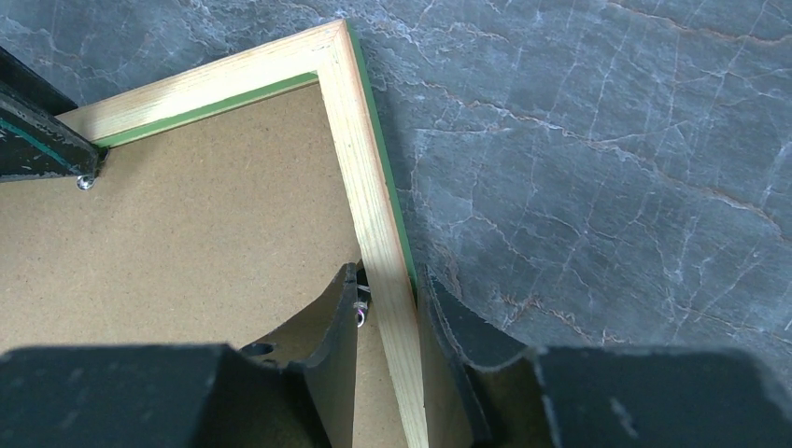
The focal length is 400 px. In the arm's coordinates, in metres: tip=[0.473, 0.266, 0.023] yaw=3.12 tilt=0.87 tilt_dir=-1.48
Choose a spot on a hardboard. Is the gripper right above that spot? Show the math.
Hardboard: at (182, 256)
Spot straight below the gripper: (390, 271)
Gap right in the picture ≈ -0.089 m
Gap up in the picture ≈ 0.004 m
Picture right, in the arm's axes = (cos(yaw), sin(yaw)) = (cos(3.12), sin(3.12)) = (-1.000, 0.022)
Picture up, in the arm's axes = (-sin(yaw), cos(yaw)) = (-0.022, -1.000)
Move = gap right × picture right + gap up × picture up = -0.089 × (-1.000, 0.022) + 0.004 × (-0.022, -1.000) = (0.089, -0.006) m
Target = tip + move = (0.473, 0.266) + (0.089, -0.006) = (0.562, 0.260) m
Distance to move = √(0.089² + (-0.006)²) = 0.089 m
Lined up (within 0.02 m)? 0.089 ≥ 0.02, so no
